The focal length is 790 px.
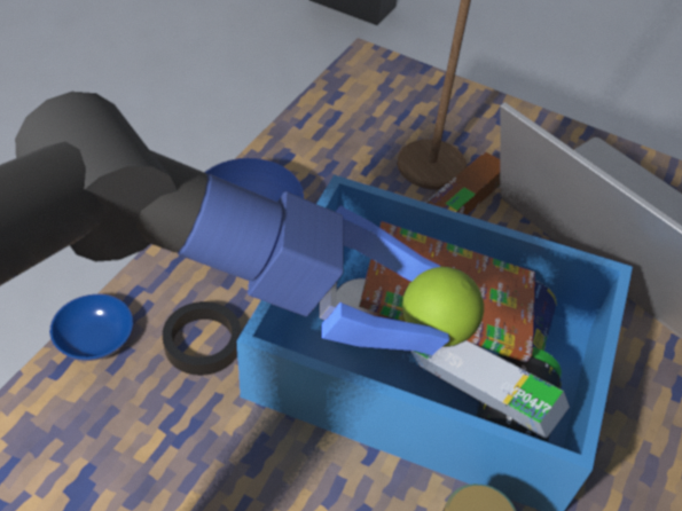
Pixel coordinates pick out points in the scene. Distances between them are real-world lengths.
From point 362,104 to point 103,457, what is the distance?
2.444 feet

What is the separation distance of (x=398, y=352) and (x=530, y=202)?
1.043 ft

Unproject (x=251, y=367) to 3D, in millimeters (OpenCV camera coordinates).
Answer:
(-103, 129, 912)

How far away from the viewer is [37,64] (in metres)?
2.68

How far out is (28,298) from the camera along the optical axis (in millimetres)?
2035

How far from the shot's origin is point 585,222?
3.545 ft

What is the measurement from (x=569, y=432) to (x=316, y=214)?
0.52 metres

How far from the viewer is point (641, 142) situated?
8.578 feet

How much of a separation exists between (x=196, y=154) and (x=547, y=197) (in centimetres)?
152.8

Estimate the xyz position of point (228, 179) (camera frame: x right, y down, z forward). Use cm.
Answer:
(-16.6, -11.2, 117.5)

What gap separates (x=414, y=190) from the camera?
48.77 inches

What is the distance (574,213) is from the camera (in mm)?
1086

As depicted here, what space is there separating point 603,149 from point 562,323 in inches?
14.83

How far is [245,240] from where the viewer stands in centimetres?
56.3

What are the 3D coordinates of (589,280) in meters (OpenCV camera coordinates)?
(0.318, 0.032, 1.022)

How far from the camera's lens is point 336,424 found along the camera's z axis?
0.93 metres

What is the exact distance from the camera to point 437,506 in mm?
896
